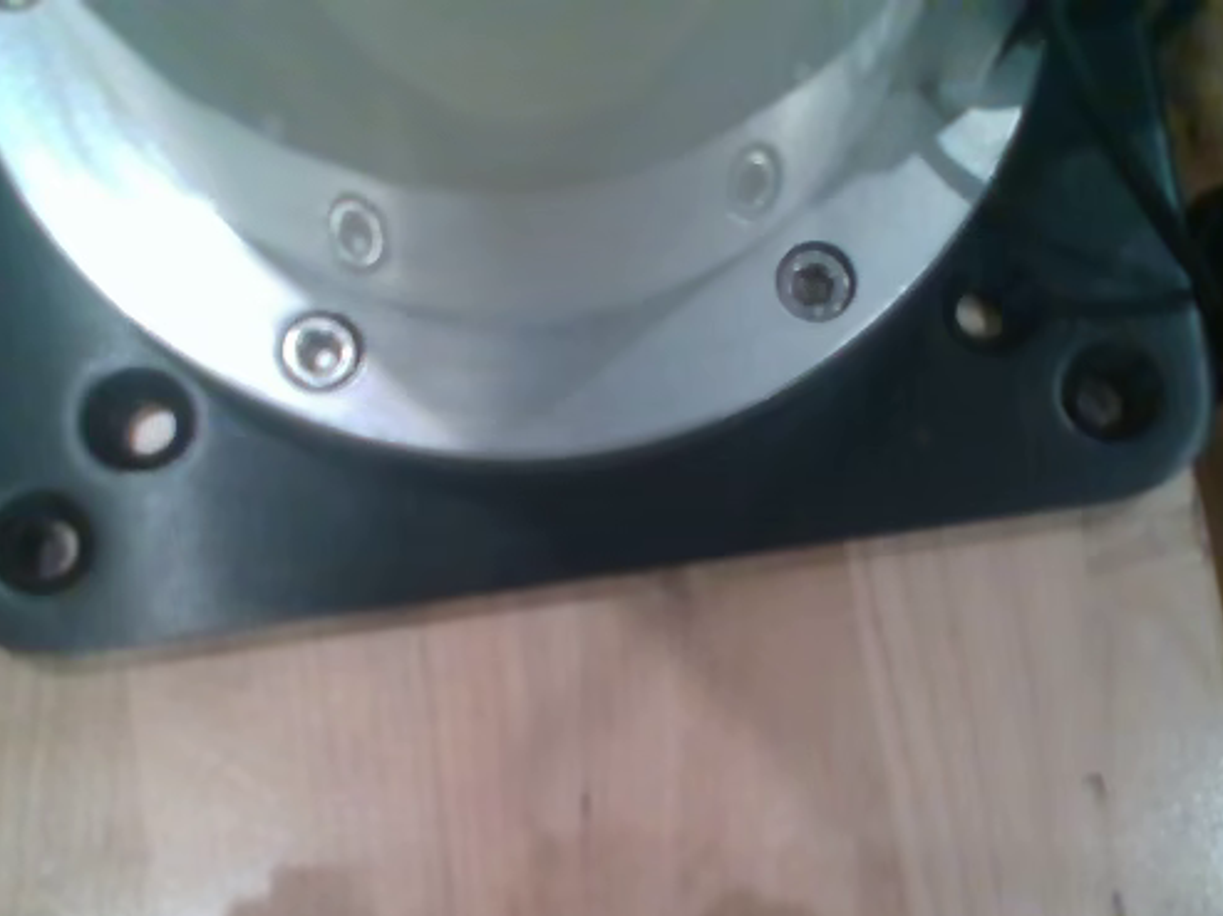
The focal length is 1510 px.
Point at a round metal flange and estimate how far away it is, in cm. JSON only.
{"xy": [599, 311], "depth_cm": 12.8}
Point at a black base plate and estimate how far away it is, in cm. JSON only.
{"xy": [279, 522], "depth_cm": 17.2}
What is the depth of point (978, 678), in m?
0.179
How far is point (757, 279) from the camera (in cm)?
13.5
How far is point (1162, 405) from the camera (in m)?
0.178
